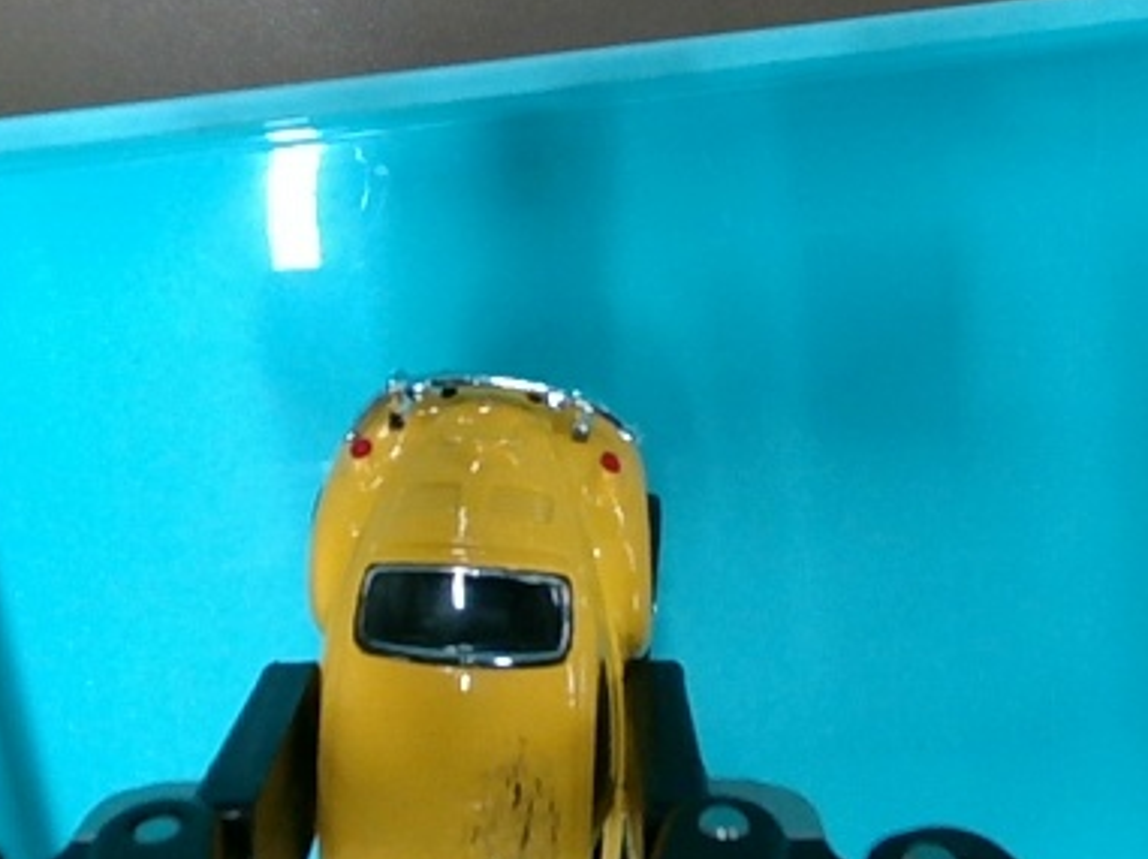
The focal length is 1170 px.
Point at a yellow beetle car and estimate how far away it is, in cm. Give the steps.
Position in the image: (483, 525)
Edge pixels: (323, 685), (622, 685)
Apparent size = 622 - 323 = 299 px
Real size: about 3.7 cm
Depth = focal length * real size / apparent size = 1170 * 3.7 / 299 = 14.5 cm
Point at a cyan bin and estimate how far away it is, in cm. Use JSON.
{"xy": [1047, 339], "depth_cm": 25.5}
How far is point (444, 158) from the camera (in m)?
0.241
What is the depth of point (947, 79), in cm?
24.3
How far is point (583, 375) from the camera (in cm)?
25.1
